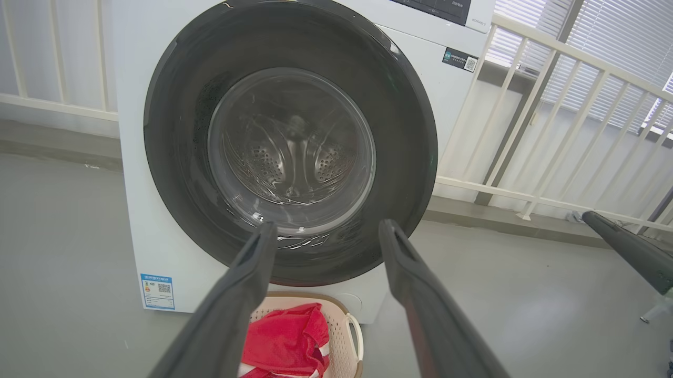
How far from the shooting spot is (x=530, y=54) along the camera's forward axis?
1344 millimetres

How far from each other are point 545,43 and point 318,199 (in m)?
1.555

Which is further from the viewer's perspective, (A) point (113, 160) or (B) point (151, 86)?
(A) point (113, 160)

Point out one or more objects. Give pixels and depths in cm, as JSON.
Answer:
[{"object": "white railing", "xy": [526, 131], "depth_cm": 151.2}, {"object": "door", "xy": [179, 131], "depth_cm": 41.8}]

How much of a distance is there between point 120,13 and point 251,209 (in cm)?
37.9

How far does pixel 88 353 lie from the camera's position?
0.496 meters

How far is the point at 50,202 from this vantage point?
0.890m

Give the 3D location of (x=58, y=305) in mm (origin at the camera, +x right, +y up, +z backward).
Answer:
(-657, -290, -569)

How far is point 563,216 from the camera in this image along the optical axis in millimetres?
1736

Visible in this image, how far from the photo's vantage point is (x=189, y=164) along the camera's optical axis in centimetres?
44.7

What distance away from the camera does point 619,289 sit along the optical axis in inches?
44.41

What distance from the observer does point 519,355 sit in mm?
726

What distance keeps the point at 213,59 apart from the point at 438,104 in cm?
38.4

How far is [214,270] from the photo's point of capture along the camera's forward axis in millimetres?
562

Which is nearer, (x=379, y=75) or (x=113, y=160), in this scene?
(x=379, y=75)

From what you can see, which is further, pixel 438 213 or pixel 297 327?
pixel 438 213

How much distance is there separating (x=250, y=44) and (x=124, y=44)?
0.646 ft

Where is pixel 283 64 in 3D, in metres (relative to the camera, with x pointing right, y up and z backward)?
(-0.081, 0.184, -0.398)
